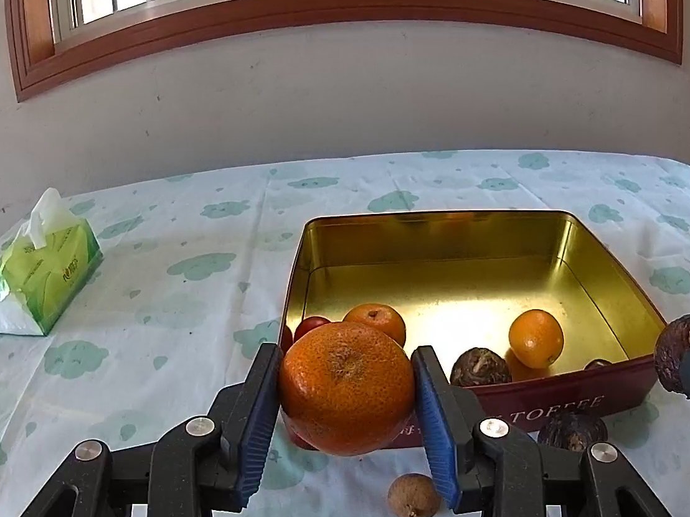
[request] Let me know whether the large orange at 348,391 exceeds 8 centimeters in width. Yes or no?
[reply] no
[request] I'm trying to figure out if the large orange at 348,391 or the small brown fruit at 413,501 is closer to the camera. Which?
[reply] the large orange
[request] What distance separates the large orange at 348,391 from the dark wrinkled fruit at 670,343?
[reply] about 13.8 centimeters
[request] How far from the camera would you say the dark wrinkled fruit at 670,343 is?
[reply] about 11.6 centimeters
